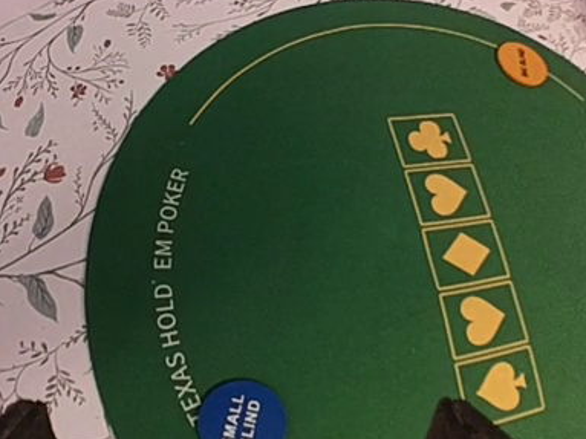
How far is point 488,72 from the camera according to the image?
16.14 inches

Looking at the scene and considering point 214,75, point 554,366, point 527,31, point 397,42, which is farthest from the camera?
point 527,31

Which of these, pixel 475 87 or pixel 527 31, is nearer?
pixel 475 87

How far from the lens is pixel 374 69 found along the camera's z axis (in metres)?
0.397

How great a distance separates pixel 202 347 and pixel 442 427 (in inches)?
8.45

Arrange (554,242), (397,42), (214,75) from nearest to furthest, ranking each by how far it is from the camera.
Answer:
(554,242) < (214,75) < (397,42)

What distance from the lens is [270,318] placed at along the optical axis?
0.303 meters

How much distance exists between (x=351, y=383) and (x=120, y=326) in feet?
0.452

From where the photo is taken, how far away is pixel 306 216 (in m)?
0.335

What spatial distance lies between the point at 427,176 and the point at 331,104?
88mm

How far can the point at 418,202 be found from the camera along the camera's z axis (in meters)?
0.347

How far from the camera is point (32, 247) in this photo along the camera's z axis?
1.005 feet

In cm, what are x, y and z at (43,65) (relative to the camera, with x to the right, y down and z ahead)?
(-19.9, -12.2, 37.0)

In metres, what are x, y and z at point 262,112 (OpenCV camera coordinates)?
(-0.022, -0.076, 0.367)

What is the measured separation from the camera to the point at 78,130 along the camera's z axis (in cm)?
34.7

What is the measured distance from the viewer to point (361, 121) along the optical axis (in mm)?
372

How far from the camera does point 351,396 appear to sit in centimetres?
28.8

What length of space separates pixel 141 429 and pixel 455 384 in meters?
0.183

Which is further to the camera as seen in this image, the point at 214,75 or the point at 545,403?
the point at 214,75

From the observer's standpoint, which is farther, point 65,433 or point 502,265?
point 502,265

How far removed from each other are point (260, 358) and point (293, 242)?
0.248 feet

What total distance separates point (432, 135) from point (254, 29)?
6.51 inches

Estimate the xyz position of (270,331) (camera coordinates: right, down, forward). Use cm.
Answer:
(-1.3, 6.5, 30.0)
